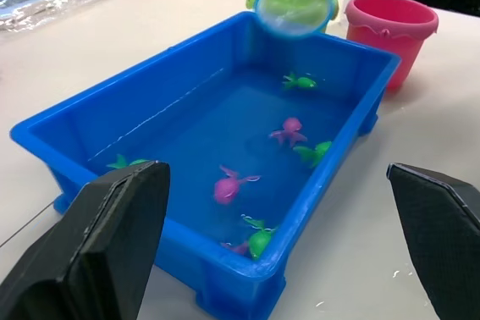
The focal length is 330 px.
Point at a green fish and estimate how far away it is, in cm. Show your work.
Pixel: (303, 83)
Endpoints: (285, 80), (313, 80)
Size in the image = 313 - 285 = 28 px
True size ≈ 3.6 cm
Distance from the camera = focal length × true size / size in the image = 330 × 3.6 / 28 = 42.4 cm
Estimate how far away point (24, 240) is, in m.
0.243
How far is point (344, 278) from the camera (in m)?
0.246
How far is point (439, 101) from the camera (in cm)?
46.1
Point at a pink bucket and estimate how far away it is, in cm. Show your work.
Pixel: (388, 23)
Endpoints: (346, 9), (417, 55)
Size in the image = √((417 - 346)² + (55 - 9)²) = 85 px
True size ≈ 10.9 cm
Distance from the camera = focal length × true size / size in the image = 330 × 10.9 / 85 = 42.3 cm
